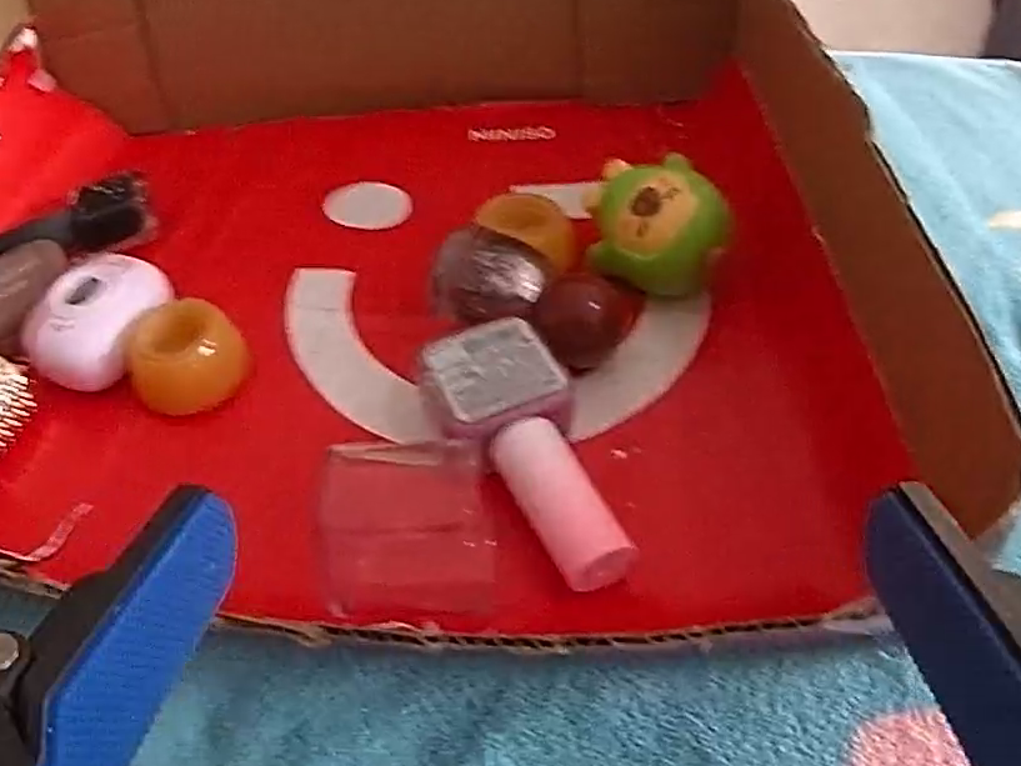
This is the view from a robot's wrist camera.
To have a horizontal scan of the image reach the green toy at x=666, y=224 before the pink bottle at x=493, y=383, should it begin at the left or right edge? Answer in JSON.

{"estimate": "right"}

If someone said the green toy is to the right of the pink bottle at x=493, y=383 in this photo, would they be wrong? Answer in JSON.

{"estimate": "no"}

